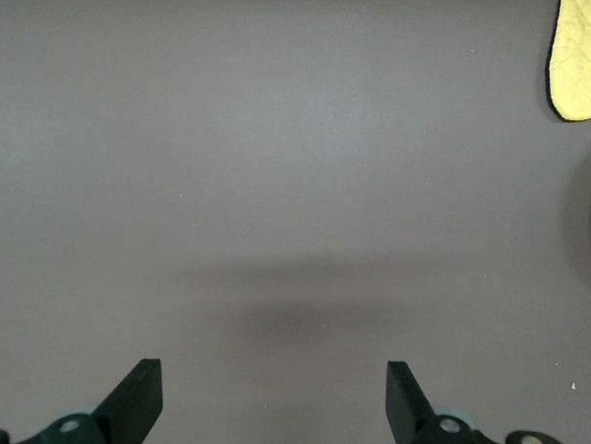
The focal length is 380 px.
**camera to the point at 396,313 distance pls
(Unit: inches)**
About 22.7 in.

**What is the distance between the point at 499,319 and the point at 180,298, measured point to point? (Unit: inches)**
About 19.2 in.

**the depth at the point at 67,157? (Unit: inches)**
About 22.7 in.

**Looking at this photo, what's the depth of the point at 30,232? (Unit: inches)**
About 23.4 in.

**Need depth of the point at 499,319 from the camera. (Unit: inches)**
About 22.5 in.

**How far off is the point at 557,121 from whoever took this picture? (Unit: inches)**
About 21.1 in.

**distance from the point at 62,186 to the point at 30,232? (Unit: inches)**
About 3.6 in.

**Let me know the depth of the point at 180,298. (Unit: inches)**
About 23.2 in.

